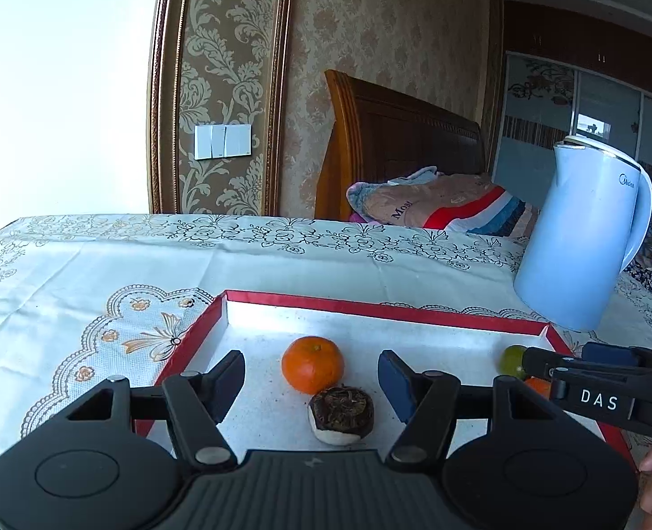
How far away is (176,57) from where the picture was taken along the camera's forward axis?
2.042 ft

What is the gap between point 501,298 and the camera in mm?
390

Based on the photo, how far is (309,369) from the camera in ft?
0.697

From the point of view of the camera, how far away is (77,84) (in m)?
0.513

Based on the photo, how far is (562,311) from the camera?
34.2cm

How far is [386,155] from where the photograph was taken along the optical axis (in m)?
1.292

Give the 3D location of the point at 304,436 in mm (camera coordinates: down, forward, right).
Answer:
(108, 192, -13)

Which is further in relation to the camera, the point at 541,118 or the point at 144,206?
the point at 541,118

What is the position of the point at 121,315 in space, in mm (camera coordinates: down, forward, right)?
(47, 276, -195)

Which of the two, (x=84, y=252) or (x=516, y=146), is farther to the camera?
(x=516, y=146)

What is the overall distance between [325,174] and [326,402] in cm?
106.8

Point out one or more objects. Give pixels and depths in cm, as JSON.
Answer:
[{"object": "mandarin", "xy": [312, 364], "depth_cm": 21.4}]

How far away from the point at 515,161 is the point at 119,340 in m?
3.774

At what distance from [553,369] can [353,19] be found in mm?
1356

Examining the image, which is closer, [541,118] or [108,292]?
[108,292]

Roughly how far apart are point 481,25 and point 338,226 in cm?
265.4

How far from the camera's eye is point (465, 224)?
1087 millimetres

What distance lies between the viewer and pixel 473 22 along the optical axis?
1847 mm
